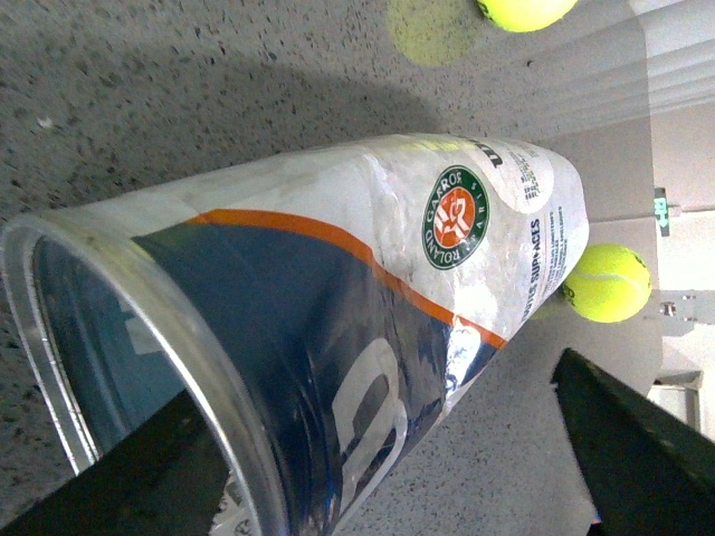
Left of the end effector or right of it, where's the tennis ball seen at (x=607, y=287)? Right.
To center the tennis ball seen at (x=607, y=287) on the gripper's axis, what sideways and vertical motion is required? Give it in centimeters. 19.2 cm right, then 11.7 cm down.
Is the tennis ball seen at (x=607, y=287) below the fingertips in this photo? No.
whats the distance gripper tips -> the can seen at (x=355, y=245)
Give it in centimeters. Approx. 3.0 cm.
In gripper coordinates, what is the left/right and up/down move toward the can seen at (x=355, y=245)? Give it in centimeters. 0.9 cm left, then 2.8 cm up.
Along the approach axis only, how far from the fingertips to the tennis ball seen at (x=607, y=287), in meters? Approx. 0.225 m.
